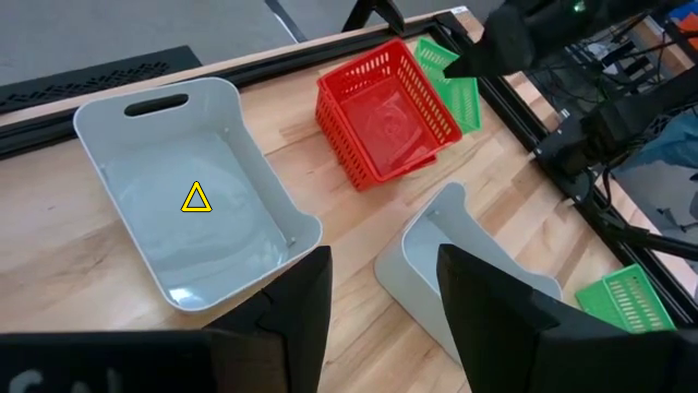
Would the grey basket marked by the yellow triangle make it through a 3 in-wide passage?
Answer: Nope
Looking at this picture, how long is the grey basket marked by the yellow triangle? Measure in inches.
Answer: 8.0
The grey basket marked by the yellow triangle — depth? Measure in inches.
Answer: 14.3
